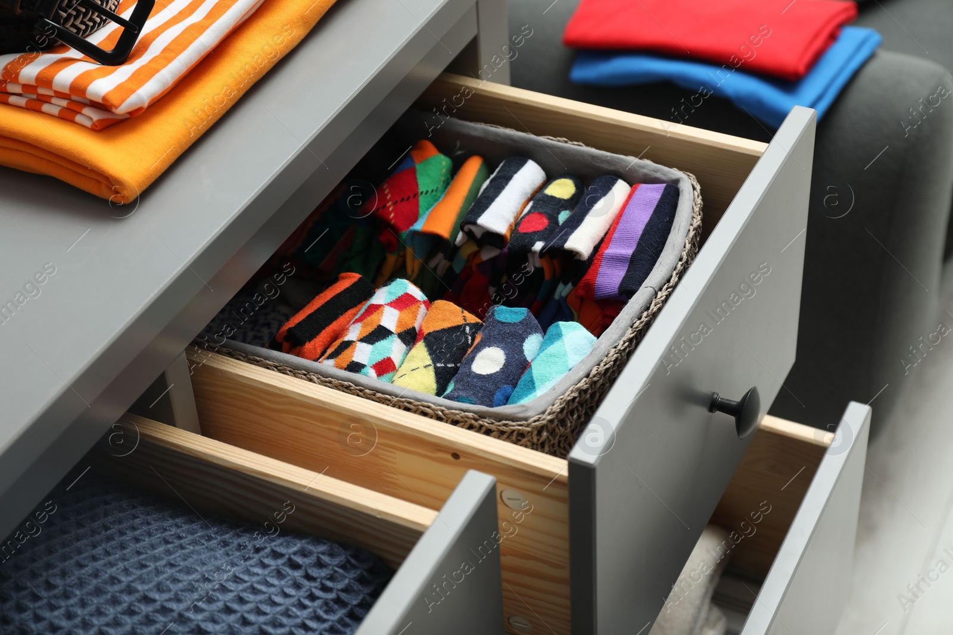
### As seen in the photo, which lies farther from the camera: the basket fabric liner at [608, 350] or the spot at [675, 13]? Tell me briefly.
I'd go with the spot at [675, 13].

### Identify whichever of the woven wicker basket at [549, 421] and the spot at [491, 242] lies farther from the camera. Tell me briefly.
The spot at [491, 242], it's more distant.

### Is the spot at [556, 521] in excess of 200 cm from the lens? (yes/no)
No.

